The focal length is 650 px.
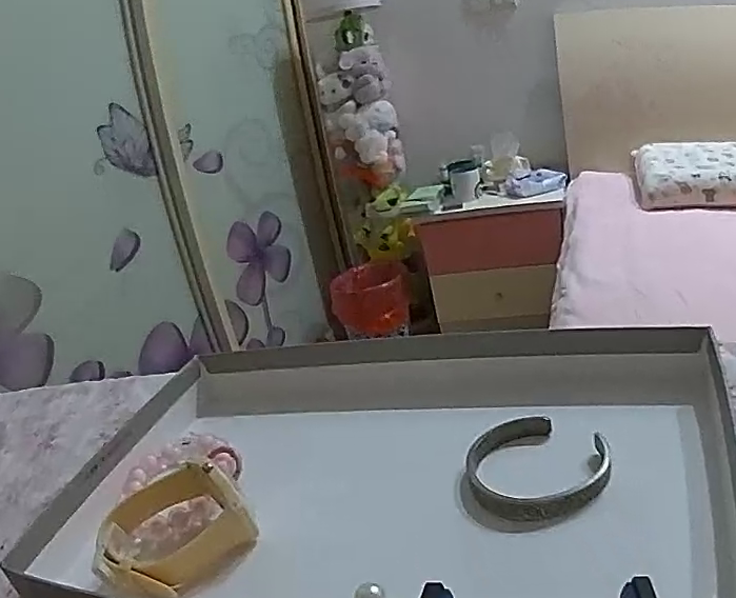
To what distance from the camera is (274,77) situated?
2.094 metres

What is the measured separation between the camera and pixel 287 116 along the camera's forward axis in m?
2.176

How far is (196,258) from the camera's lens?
168.1 cm

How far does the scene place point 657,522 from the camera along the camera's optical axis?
22.6 cm

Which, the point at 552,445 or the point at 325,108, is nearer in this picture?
the point at 552,445

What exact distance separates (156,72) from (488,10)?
109.0 cm

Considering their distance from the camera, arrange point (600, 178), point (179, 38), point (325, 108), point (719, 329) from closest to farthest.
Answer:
point (719, 329) → point (179, 38) → point (600, 178) → point (325, 108)

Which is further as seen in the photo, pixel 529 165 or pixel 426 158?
pixel 426 158

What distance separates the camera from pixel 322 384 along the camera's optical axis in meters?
0.390

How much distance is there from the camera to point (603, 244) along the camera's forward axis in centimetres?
143.2

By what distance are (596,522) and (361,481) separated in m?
0.118

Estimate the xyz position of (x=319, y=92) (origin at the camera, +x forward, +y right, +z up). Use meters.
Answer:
(2.110, -0.188, 0.692)

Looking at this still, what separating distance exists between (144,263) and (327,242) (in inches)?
37.52

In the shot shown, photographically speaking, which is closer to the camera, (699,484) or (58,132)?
(699,484)

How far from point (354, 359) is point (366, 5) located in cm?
191.9

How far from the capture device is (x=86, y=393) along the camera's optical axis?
54.1cm

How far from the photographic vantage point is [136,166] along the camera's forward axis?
151.5 cm

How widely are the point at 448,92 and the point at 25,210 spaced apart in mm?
1433

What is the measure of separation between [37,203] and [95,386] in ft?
2.815

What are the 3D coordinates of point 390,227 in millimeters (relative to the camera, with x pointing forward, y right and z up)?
(2146, 67, 234)

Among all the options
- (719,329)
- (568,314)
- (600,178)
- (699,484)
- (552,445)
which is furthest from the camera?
(600,178)

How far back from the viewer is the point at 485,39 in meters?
2.042

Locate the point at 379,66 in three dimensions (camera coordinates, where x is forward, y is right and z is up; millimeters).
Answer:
(2047, 3, 761)
